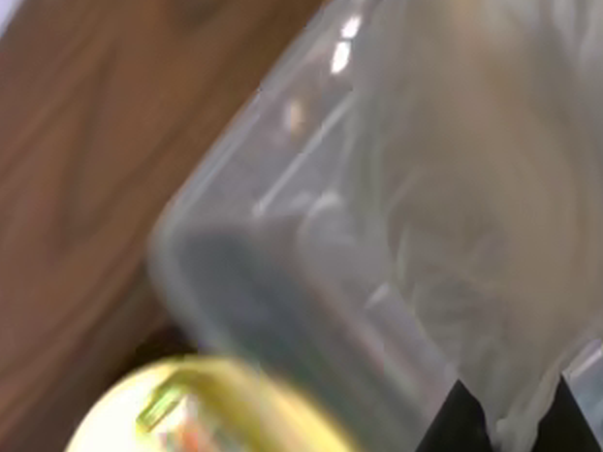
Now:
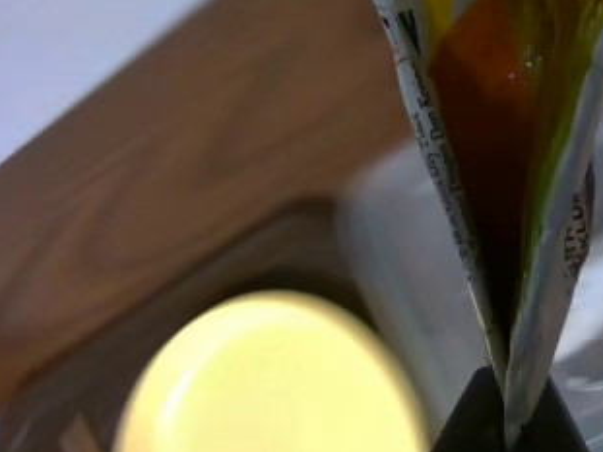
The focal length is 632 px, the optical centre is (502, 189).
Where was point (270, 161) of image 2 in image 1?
[125, 204]
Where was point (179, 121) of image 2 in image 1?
[14, 185]
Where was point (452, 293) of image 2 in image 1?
[361, 300]
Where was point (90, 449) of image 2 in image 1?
out of view
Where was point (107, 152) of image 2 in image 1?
out of view
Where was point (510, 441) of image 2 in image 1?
on the gripper
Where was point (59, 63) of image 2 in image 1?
out of view
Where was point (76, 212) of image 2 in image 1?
out of view
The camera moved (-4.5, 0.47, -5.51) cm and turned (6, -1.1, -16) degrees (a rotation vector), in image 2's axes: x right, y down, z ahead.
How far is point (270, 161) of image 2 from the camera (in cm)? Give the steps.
Same point in image 1: (125, 204)
Lens distortion: small
With the camera's turn undone = (125, 204) rotated by (-6, 1.1, 16) degrees = (143, 167)
Disparity in x = 143 - 270 = -127 px
Pixels from centre = 143 - 502 = -359 px
Depth = (focal length · move right - pixels from centre · move ahead) / disparity = (632 · (-4.5) - (-359) · (-5.51)) / (-127) = (-2844 - 1978.09) / (-127) = -4822.09 / (-127) = 38.0 cm
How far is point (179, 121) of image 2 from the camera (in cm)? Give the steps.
Same point in image 1: (14, 185)
Lens distortion: small
With the camera's turn undone = (14, 185) rotated by (-6, 1.1, 16) degrees = (46, 120)
Disparity in x = 46 - 179 = -133 px
Pixels from centre = 46 - 502 = -456 px
Depth = (focal length · move right - pixels from centre · move ahead) / disparity = (632 · (-4.5) - (-456) · (-5.51)) / (-133) = (-2844 - 2512.56) / (-133) = -5356.56 / (-133) = 40.3 cm
